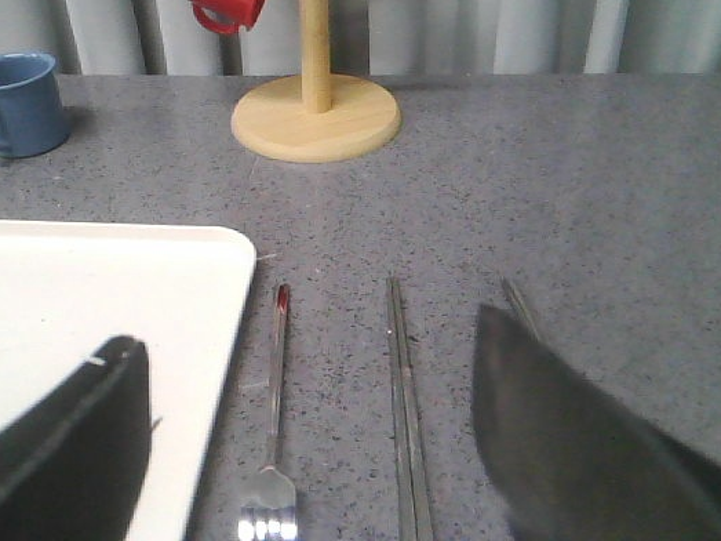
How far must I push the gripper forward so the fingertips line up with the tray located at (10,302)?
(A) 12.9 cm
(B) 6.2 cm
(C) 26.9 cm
(C)
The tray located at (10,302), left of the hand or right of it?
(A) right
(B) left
(B)
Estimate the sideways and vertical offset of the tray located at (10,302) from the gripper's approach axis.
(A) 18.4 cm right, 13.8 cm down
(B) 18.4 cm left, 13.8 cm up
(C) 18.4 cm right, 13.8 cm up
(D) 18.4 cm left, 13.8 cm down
(D)
